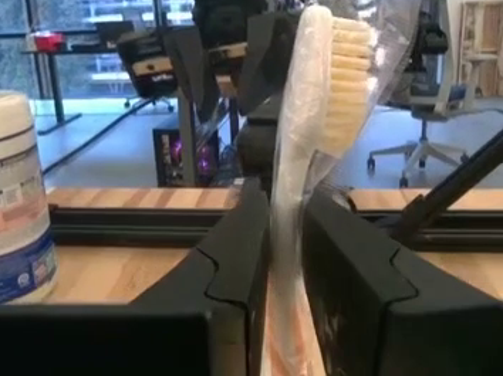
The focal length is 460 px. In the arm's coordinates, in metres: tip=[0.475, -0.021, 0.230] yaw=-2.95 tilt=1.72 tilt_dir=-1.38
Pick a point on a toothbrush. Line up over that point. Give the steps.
Toothbrush: at (318, 90)
Spot straight below the gripper: (286, 207)
Gap right in the image ≈ 0.007 m
Gap up in the image ≈ 0.002 m
Image right, in the arm's axes = (cos(yaw), sin(yaw)) = (cos(-2.95), sin(-2.95)) = (-0.982, -0.190)
Image up, in the arm's axes = (-sin(yaw), cos(yaw)) = (0.190, -0.982)
Move = gap right * image right + gap up * image up = 0.007 * (-0.982, -0.190) + 0.002 * (0.190, -0.982) = (-0.006, -0.003) m
Goal = tip + move = (0.475, -0.021) + (-0.006, -0.003) = (0.469, -0.024) m
Distance to move = sqrt((-0.006)^2 + (-0.003)^2) = 0.007 m
Lined up before moving (within 0.02 m)? 0.007 < 0.02, so yes
